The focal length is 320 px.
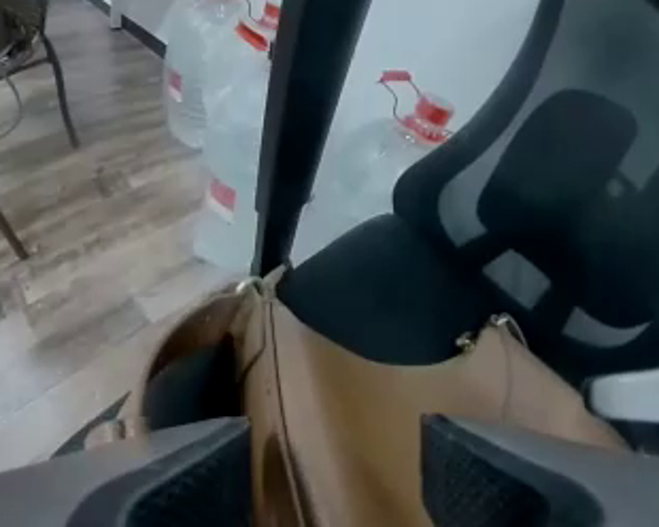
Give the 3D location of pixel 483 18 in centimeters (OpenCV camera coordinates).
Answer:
(30.6, -48.9, 50.2)

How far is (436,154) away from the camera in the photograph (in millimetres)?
387

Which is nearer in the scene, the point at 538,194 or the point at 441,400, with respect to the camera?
the point at 441,400

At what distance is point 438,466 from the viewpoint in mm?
80

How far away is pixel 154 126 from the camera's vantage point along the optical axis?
993 millimetres

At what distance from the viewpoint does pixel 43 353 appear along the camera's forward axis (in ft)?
1.676

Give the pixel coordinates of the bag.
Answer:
(362, 453)

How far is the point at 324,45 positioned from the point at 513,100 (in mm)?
332

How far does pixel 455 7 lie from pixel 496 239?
0.504 metres

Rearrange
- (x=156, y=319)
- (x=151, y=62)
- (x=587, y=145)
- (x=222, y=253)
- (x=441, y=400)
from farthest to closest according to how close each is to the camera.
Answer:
(x=151, y=62), (x=222, y=253), (x=156, y=319), (x=587, y=145), (x=441, y=400)

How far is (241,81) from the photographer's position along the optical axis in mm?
470

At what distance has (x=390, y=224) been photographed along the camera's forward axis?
38.4cm

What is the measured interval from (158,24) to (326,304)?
173.4 cm

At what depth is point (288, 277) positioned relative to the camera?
0.877 ft

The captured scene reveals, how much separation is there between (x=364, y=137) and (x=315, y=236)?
204mm

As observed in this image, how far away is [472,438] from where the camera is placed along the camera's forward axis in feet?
0.230

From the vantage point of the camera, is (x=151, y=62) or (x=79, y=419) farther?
(x=151, y=62)

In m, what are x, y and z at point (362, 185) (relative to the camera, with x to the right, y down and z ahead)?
(0.054, -0.128, 0.515)
